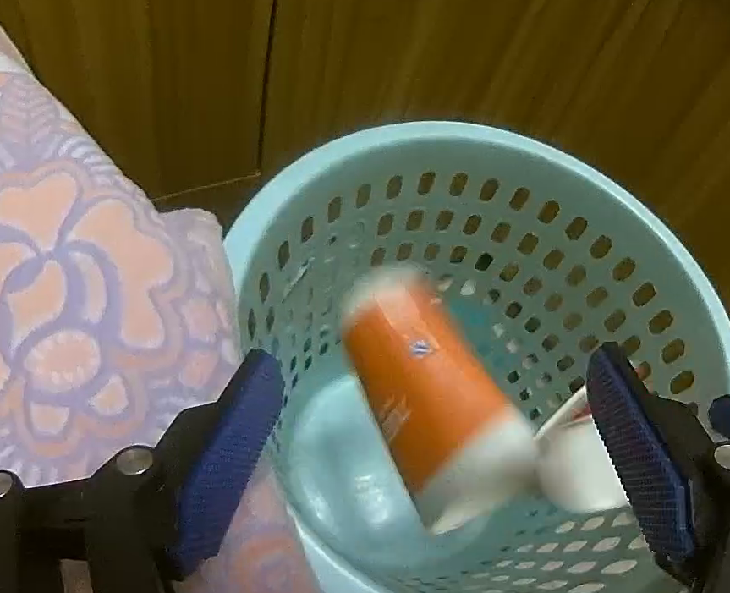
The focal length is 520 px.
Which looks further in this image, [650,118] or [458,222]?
[650,118]

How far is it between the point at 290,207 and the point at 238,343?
9.9 centimetres

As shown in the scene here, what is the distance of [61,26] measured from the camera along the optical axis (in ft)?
0.956

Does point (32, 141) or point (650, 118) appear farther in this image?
point (650, 118)

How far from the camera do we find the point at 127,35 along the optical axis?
327 millimetres

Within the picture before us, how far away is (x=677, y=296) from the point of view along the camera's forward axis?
26.3 cm

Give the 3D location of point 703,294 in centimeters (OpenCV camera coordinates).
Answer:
(18.8, 0.5, 24.8)

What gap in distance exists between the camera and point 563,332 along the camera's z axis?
1.151 feet

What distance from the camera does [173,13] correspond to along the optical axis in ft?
1.081

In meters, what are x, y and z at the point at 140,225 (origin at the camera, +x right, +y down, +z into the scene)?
(-0.071, -0.020, 0.152)

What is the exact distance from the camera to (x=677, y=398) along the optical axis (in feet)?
0.841

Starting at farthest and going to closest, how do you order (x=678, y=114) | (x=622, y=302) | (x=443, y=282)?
(x=678, y=114)
(x=443, y=282)
(x=622, y=302)

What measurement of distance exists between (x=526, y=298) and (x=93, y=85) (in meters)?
0.373

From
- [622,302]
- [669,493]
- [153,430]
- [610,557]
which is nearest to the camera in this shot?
[669,493]

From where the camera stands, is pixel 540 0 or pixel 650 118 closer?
pixel 540 0

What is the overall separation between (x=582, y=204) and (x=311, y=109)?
0.295 meters

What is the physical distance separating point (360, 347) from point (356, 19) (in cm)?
33.8

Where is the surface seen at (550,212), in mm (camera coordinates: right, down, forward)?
(115, -51, 307)

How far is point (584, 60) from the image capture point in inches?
23.22

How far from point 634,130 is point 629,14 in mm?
154

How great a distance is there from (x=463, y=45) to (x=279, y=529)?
19.79 inches

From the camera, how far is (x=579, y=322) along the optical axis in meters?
0.335

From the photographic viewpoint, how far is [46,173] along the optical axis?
0.148m
